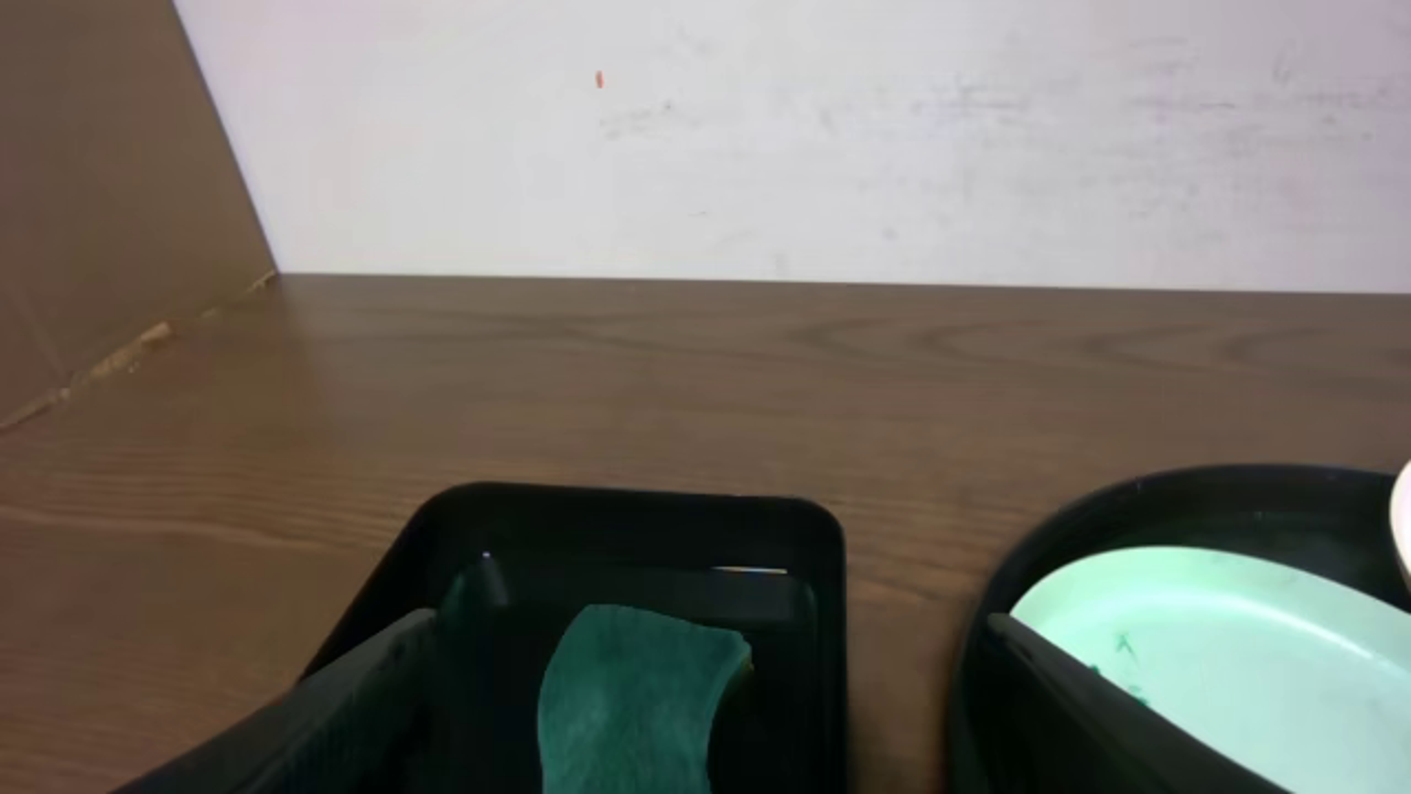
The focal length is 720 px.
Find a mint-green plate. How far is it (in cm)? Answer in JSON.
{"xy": [1262, 653], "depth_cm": 27.2}
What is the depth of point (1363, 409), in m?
0.418
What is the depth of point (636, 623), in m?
0.270
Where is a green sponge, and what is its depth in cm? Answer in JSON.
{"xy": [644, 669], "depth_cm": 25.5}
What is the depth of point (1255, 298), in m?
0.545
